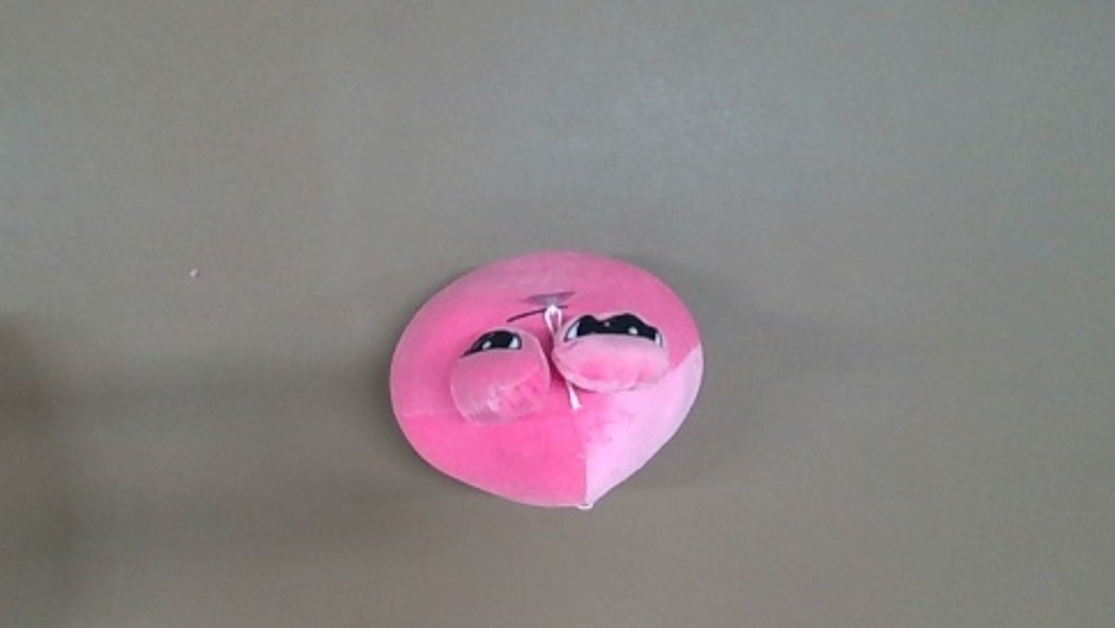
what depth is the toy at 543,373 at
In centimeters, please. ~43.4 cm
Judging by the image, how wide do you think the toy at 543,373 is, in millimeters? ~168 mm
